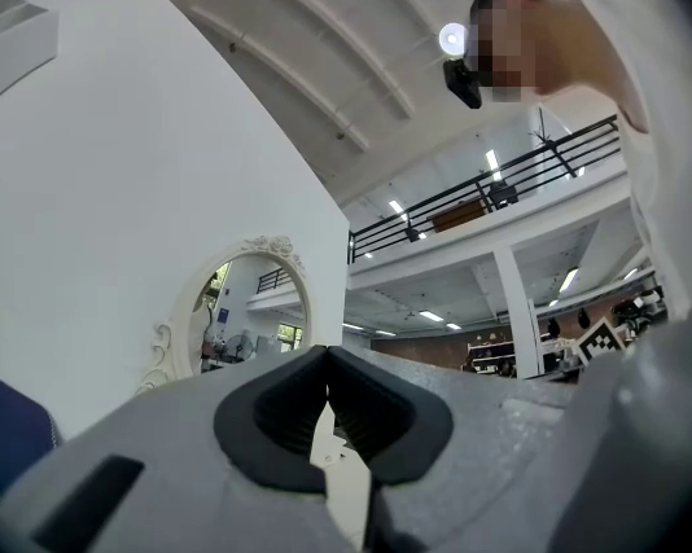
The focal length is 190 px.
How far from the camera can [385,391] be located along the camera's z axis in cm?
7.4

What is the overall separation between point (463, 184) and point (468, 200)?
316 millimetres

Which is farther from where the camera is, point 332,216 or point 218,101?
point 332,216

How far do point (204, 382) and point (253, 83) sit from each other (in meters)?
5.31

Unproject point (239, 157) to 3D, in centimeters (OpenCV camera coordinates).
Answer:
(-46.8, -52.3, 68.6)

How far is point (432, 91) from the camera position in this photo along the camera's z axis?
3.05 m

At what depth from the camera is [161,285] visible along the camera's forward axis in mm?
426

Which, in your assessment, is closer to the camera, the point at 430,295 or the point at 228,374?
the point at 228,374

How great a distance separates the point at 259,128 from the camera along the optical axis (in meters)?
0.81

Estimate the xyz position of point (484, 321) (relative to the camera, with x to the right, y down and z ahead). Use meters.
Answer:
(4.622, 1.602, 5.947)

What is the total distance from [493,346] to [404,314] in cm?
328.5

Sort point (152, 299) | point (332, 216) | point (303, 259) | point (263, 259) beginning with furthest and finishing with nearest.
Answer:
point (332, 216)
point (303, 259)
point (263, 259)
point (152, 299)

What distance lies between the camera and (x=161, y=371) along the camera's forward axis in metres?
0.38

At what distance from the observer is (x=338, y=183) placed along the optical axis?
5097 millimetres

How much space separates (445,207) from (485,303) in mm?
2952

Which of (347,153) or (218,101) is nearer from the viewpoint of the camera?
(218,101)

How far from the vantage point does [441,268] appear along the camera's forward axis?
2.63 m

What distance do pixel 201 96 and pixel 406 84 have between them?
4.61m

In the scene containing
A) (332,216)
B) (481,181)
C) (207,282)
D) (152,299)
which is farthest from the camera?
(481,181)

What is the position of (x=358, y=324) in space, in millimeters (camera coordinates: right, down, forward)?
(395, 1514, 6153)

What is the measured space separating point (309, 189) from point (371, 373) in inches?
43.84

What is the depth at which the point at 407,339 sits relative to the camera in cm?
700.5

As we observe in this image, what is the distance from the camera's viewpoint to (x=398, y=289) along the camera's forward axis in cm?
408.5
